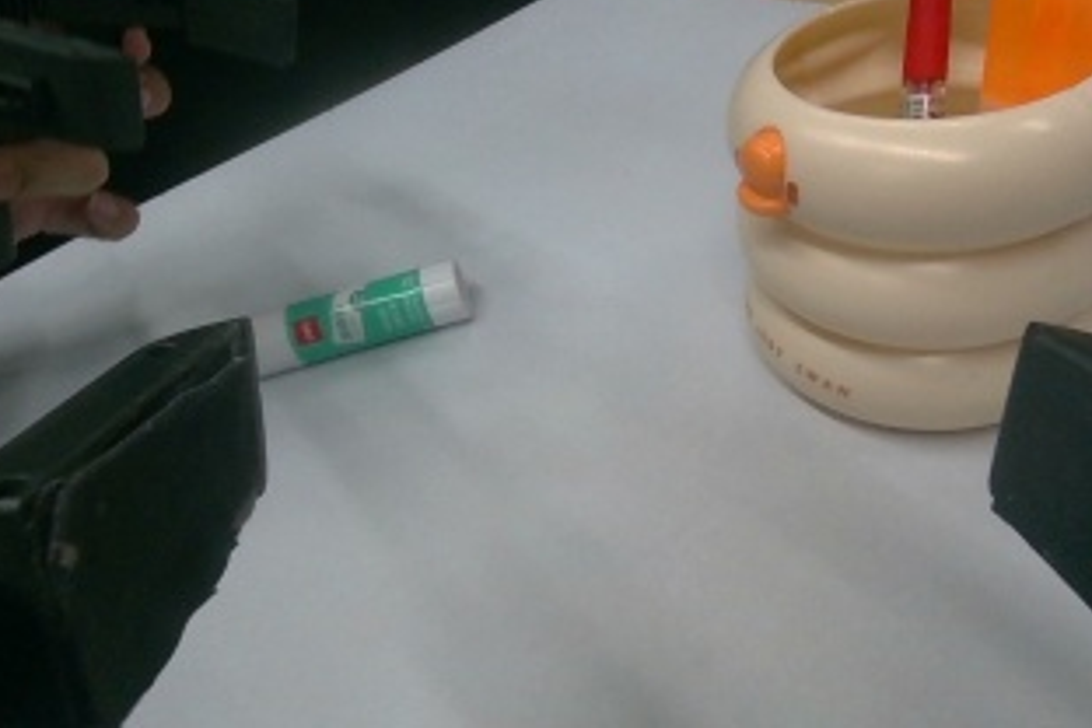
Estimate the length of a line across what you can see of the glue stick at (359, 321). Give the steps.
Real size ≈ 2.5 cm
Opposite edges: (350, 289), (368, 349)
Apparent size = √((368 − 350)² + (349 − 289)²) = 63 px
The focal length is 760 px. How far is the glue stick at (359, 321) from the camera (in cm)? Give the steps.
Distance from the camera = focal length × real size ÷ apparent size = 760 × 2.5 ÷ 63 = 30.2 cm
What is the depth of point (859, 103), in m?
0.240
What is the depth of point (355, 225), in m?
0.397
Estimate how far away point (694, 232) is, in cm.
32.0
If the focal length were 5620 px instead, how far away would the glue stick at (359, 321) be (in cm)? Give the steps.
Distance from the camera = focal length × real size ÷ apparent size = 5620 × 2.5 ÷ 63 = 223.0 cm
